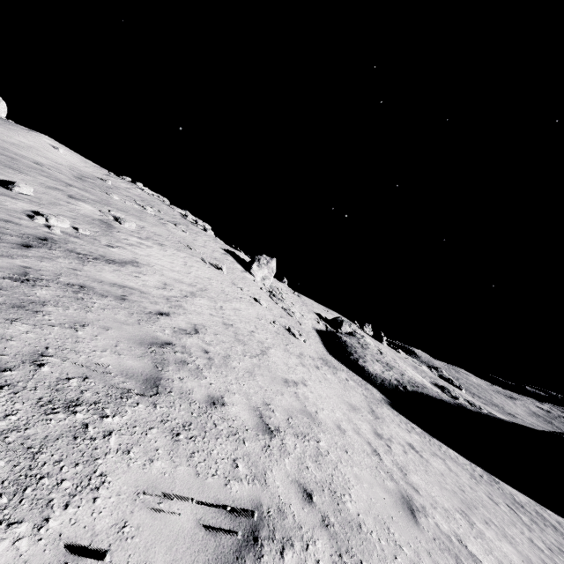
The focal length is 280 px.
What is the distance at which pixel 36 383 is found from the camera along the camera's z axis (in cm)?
313

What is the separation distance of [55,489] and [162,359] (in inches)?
126

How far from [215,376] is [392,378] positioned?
20.4 metres

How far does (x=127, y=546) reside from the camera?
6.97ft

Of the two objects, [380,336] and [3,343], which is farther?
[380,336]

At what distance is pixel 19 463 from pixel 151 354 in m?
3.09

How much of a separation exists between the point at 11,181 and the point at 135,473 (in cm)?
1648

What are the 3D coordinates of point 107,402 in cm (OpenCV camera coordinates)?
(-215, 148, 347)

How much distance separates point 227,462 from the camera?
366cm

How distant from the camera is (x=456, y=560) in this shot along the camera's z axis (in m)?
4.46

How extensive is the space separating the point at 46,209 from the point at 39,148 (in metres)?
21.3

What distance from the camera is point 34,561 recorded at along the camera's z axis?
1.77 m

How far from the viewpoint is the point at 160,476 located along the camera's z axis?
2.88 meters

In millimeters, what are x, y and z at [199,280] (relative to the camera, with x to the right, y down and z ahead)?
(-4862, -78, 16641)

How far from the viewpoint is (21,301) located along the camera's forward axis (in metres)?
4.65

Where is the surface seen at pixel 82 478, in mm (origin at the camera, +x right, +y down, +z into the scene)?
(-1717, 1687, 2426)

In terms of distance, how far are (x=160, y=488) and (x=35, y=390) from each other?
1714 mm

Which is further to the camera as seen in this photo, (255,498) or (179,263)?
(179,263)

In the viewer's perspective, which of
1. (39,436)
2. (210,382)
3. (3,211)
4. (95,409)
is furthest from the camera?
(3,211)

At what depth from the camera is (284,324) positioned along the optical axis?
21469 millimetres

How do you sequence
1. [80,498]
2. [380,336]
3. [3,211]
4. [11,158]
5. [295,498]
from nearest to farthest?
[80,498] → [295,498] → [3,211] → [11,158] → [380,336]

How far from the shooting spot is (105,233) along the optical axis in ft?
45.7

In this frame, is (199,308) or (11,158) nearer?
(199,308)
